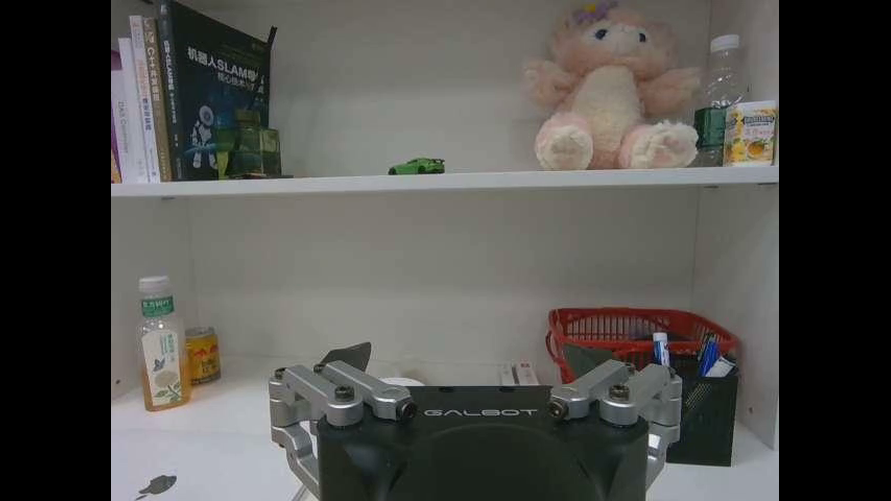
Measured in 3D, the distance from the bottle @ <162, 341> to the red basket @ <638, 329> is 78 cm.
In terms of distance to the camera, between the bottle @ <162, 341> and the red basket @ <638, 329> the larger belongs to the red basket.
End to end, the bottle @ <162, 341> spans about 21 cm.
